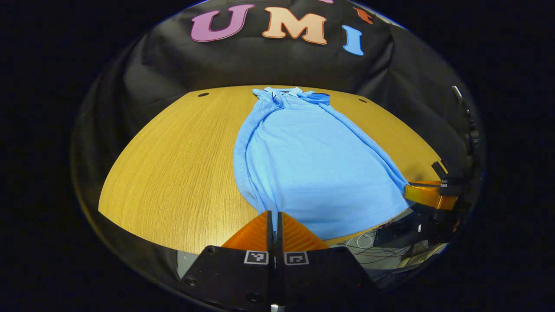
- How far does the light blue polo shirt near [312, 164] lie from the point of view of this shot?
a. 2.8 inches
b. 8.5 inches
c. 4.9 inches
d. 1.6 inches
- b
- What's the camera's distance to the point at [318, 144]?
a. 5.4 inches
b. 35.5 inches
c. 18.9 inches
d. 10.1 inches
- d
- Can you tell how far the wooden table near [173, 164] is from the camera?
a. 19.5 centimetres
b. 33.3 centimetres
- a
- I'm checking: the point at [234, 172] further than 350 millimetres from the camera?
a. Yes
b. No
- b
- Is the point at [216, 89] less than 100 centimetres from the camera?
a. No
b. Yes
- b
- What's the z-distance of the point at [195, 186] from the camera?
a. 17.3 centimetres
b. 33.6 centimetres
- a
